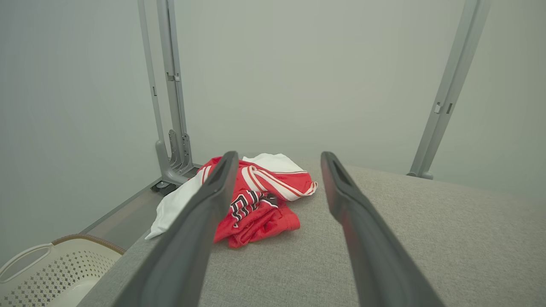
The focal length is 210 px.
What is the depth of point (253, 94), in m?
0.824
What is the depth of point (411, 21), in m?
0.602
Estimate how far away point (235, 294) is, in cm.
23.4
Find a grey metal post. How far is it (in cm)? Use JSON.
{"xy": [471, 31], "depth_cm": 57.3}
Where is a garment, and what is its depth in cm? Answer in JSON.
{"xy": [260, 216], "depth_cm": 30.7}
